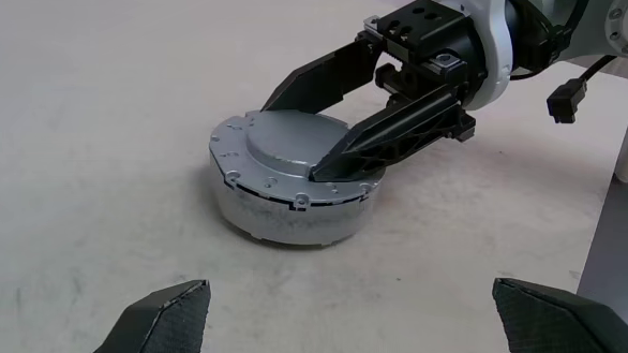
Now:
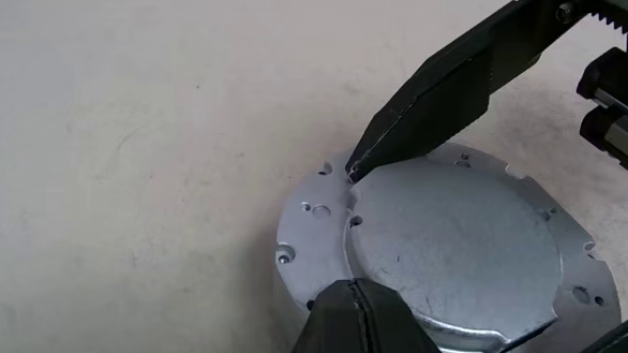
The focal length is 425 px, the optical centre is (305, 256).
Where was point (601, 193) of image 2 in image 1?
[438, 166]
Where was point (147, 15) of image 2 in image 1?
[162, 64]
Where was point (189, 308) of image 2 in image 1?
[175, 194]
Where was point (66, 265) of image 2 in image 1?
[107, 173]
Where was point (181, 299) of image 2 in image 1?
[171, 190]
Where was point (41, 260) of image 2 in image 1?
[92, 169]
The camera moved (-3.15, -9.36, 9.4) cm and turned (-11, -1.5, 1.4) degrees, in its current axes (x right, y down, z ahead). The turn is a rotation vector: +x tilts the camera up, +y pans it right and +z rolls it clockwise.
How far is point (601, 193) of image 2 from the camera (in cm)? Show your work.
Same point in image 1: (438, 166)
Lens distortion: small
With the camera's turn undone = (438, 166) rotated by (11, 1.5, -1.4) degrees = (456, 71)
Disparity in x = 456 - 601 = -145 px
Pixels from centre = 456 - 305 = 151 px
Depth = (focal length * move right - pixels from centre * move ahead) / disparity = (425 * (-3.15) - 151 * 9.4) / (-145) = (-1338.75 - 1419.4) / (-145) = -2758.15 / (-145) = 19.0 cm
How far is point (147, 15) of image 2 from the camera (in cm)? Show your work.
Same point in image 1: (162, 64)
Lens distortion: small
With the camera's turn undone = (162, 64) rotated by (11, 1.5, -1.4) degrees = (152, -39)
Disparity in y = -39 - 15 = -54 px
Pixels from centre = -39 - 256 = -295 px
Depth = (focal length * move down - pixels from centre * move ahead) / disparity = (425 * (-9.36) - (-295) * 9.4) / (-54) = (-3978 - (-2773)) / (-54) = -1205 / (-54) = 22.3 cm
